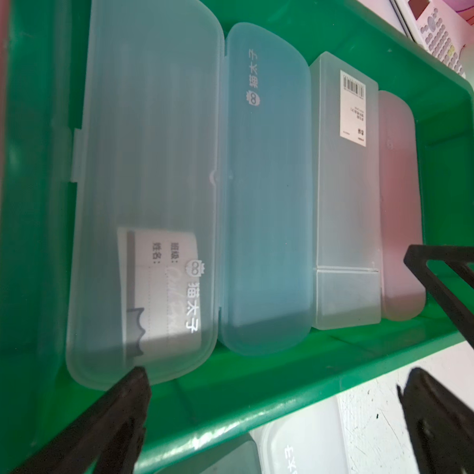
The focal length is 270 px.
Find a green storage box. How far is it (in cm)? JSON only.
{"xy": [354, 358], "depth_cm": 17.7}
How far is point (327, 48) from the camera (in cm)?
21.1
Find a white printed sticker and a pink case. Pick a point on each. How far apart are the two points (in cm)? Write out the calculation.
White printed sticker: at (351, 87), depth ≈ 22.9 cm
Pink case: at (404, 295), depth ≈ 25.7 cm
Gap in the image plane ≈ 18.4 cm
Depth gap = 25.7 − 22.9 = 2.8 cm
Total distance = √(gap in the image plane² + depth gap²) = √(18.4² + 2.8²) = 18.6 cm
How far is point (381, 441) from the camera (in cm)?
25.7
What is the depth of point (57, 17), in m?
0.102
